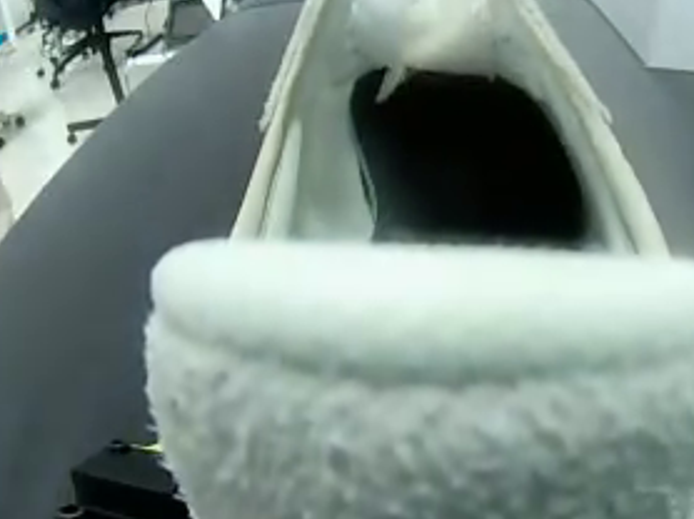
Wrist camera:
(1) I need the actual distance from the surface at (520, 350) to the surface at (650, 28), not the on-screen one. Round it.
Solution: 36 centimetres
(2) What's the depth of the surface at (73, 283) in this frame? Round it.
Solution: 22 centimetres
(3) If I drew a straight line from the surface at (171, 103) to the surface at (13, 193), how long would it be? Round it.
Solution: 201 centimetres
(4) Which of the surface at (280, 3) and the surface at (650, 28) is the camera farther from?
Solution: the surface at (280, 3)
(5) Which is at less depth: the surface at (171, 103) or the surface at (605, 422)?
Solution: the surface at (605, 422)
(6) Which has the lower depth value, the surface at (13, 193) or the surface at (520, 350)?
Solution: the surface at (520, 350)
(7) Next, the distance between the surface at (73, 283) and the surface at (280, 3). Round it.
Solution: 41 centimetres
